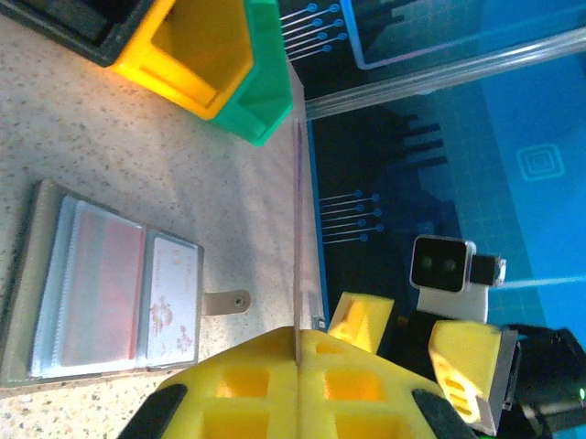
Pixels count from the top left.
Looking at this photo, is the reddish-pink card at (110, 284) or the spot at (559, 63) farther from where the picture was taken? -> spot at (559, 63)
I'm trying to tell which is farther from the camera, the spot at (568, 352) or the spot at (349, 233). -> spot at (349, 233)
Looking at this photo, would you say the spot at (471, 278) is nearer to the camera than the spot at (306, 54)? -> Yes.
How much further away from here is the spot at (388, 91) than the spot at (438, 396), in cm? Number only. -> 82.8
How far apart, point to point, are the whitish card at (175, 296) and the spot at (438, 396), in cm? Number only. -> 24.3
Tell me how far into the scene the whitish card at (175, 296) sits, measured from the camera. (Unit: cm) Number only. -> 27.3
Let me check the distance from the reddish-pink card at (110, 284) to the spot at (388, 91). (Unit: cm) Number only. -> 83.9
